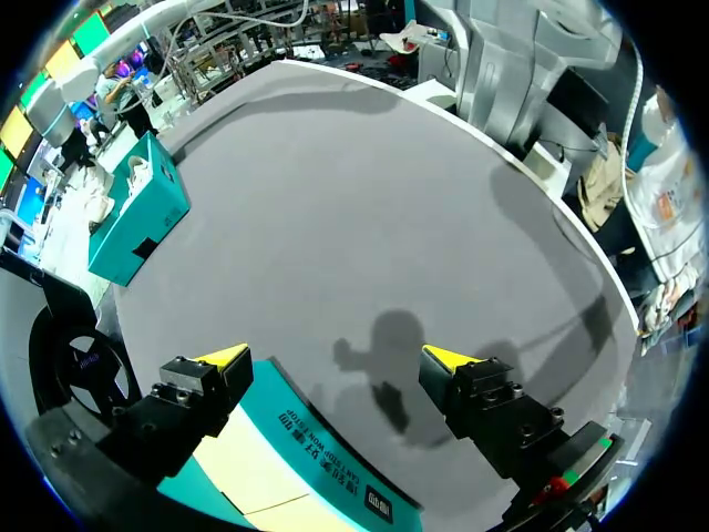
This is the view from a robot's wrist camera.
Q1. Pixel (365, 110) is how far from the camera?
[A] 49.6 cm [B] 30.4 cm
A1. [A]

Q2. Pixel (217, 207) is how far from the camera?
[A] 26.7 cm [B] 9.7 cm [C] 16.1 cm [D] 44.4 cm
A2. [D]

Q3. Pixel (391, 157) is how far from the camera?
[A] 4.2 cm [B] 19.7 cm [C] 9.1 cm [D] 42.6 cm
A3. [D]

Q4. Pixel (145, 289) is how far from the camera?
[A] 25.0 cm [B] 40.6 cm
A4. [B]

